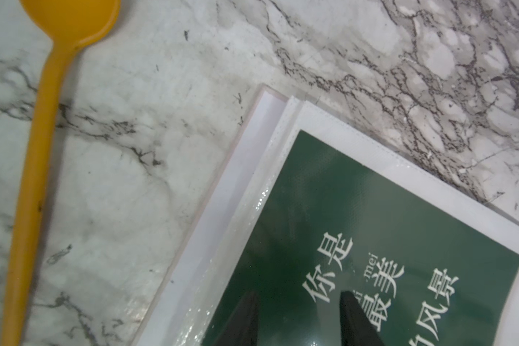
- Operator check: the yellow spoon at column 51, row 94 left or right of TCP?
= left
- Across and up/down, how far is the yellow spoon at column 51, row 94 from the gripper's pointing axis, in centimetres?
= 10.1 to the left, 6.7 up
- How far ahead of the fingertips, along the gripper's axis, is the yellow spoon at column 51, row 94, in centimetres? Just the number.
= 4.0
